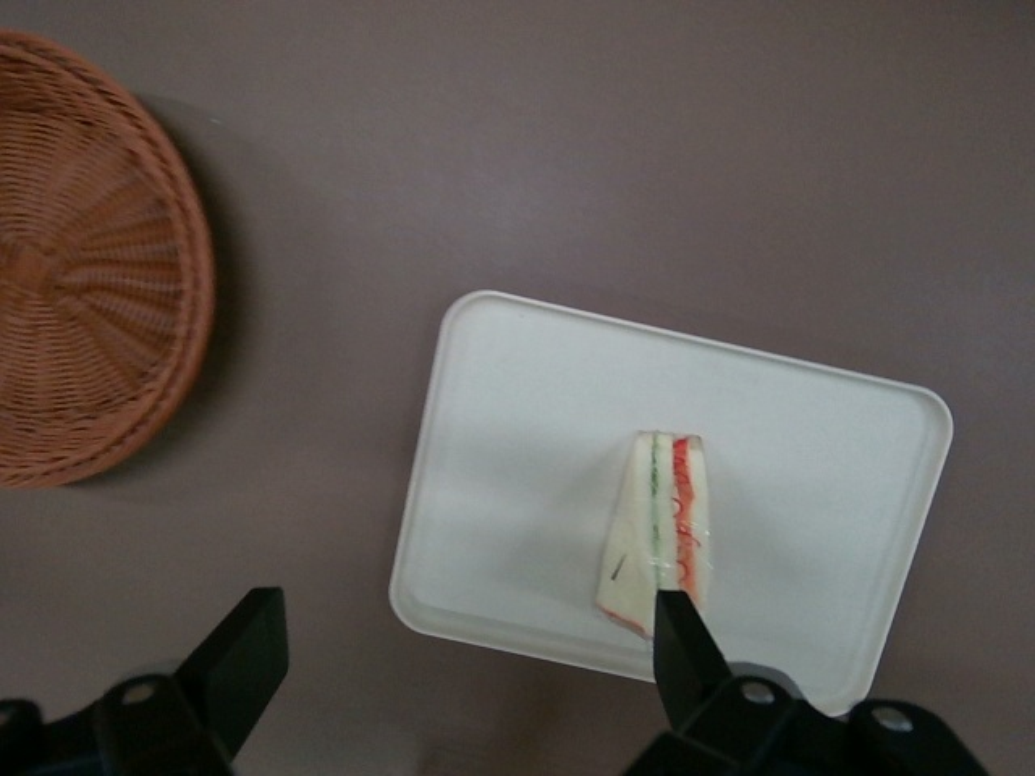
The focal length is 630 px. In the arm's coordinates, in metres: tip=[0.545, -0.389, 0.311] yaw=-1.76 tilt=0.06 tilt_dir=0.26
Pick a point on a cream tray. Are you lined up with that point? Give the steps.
Cream tray: pixel (518, 455)
Spot straight below the gripper: (513, 421)
Gap right in the image ≈ 0.003 m
Gap up in the image ≈ -0.026 m
Image right, in the arm's axes = (cos(yaw), sin(yaw)) = (cos(-1.76), sin(-1.76)) = (-0.188, -0.982)
Image up, in the arm's axes = (-sin(yaw), cos(yaw)) = (0.982, -0.188)
Move = gap right × image right + gap up × image up = 0.003 × (-0.188, -0.982) + (-0.026) × (0.982, -0.188) = (-0.026, 0.002) m
New position = tip + move = (0.545, -0.389) + (-0.026, 0.002) = (0.519, -0.387) m
Distance to move = √((-0.026)² + 0.002²) = 0.026 m
Lined up (within 0.02 m)? 0.026 ≥ 0.02, so no
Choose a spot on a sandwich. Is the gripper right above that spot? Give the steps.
Sandwich: pixel (662, 527)
Spot straight below the gripper: (513, 421)
Gap right in the image ≈ 0.105 m
Gap up in the image ≈ -0.074 m
Image right, in the arm's axes = (cos(yaw), sin(yaw)) = (cos(-1.76), sin(-1.76)) = (-0.188, -0.982)
Image up, in the arm's axes = (-sin(yaw), cos(yaw)) = (0.982, -0.188)
Move = gap right × image right + gap up × image up = 0.105 × (-0.188, -0.982) + (-0.074) × (0.982, -0.188) = (-0.092, -0.089) m
New position = tip + move = (0.545, -0.389) + (-0.092, -0.089) = (0.453, -0.478) m
Distance to move = √((-0.092)² + (-0.089)²) = 0.128 m
Lined up (within 0.02 m)? 0.128 ≥ 0.02, so no
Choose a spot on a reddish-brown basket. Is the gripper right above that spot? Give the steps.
Reddish-brown basket: pixel (80, 275)
Spot straight below the gripper: (513, 421)
Gap right in the image ≈ -0.305 m
Gap up in the image ≈ 0.109 m
Image right, in the arm's axes = (cos(yaw), sin(yaw)) = (cos(-1.76), sin(-1.76)) = (-0.188, -0.982)
Image up, in the arm's axes = (-sin(yaw), cos(yaw)) = (0.982, -0.188)
Move = gap right × image right + gap up × image up = -0.305 × (-0.188, -0.982) + 0.109 × (0.982, -0.188) = (0.164, 0.279) m
New position = tip + move = (0.545, -0.389) + (0.164, 0.279) = (0.709, -0.110) m
Distance to move = √(0.164² + 0.279²) = 0.324 m
Lined up (within 0.02 m)? 0.324 ≥ 0.02, so no
